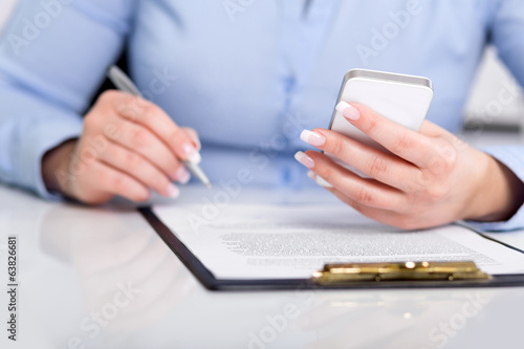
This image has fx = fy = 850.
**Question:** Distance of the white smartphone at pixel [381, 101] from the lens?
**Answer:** around 560 millimetres

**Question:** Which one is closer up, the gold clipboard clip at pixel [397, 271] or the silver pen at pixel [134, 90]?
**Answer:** the gold clipboard clip

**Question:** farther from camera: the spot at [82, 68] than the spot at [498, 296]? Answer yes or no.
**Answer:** yes

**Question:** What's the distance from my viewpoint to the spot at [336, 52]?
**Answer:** around 795 millimetres

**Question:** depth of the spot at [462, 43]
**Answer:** around 831 millimetres

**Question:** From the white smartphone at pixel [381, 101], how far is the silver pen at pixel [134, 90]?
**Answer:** around 260 millimetres

